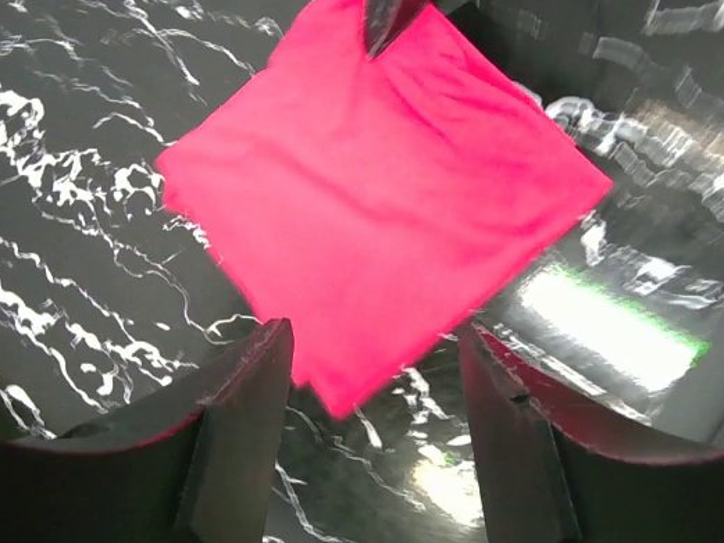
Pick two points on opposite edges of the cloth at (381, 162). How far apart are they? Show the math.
True span ≈ 20.4 cm
Opposite edges: (247, 297), (485, 59)
Apparent span = √((485 - 247)² + (297 - 59)²) = 337 px
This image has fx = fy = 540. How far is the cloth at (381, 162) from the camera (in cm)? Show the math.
Depth = focal length · true span / apparent span = 540 · 20.4 / 337 = 32.7 cm
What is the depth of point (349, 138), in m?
0.334
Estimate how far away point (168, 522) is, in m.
0.068
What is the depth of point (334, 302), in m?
0.330
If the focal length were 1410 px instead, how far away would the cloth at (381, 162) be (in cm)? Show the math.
Depth = focal length · true span / apparent span = 1410 · 20.4 / 337 = 85.4 cm
